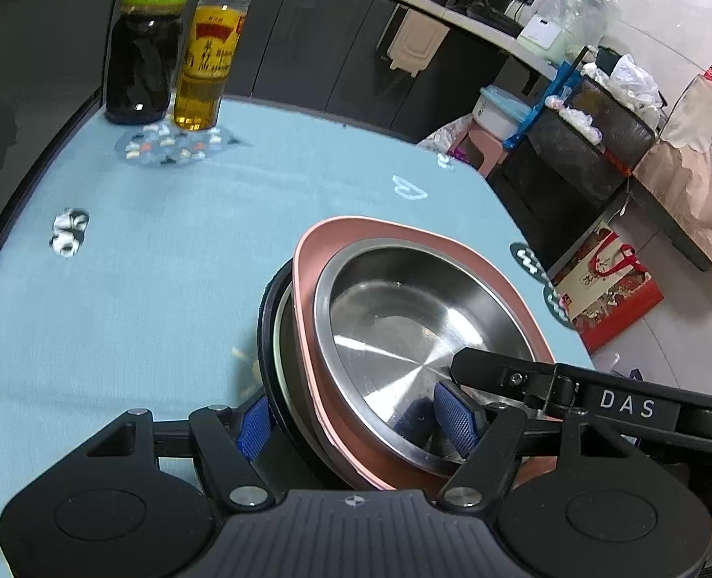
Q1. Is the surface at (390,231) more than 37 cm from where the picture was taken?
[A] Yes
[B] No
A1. [B] No

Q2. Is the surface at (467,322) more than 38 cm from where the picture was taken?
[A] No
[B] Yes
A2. [A] No

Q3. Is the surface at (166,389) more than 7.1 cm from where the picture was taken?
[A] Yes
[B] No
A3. [A] Yes

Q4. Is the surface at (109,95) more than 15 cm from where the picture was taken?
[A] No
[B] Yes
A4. [B] Yes

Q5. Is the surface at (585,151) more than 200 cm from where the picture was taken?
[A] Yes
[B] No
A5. [B] No

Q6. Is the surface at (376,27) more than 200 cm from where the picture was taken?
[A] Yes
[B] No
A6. [B] No

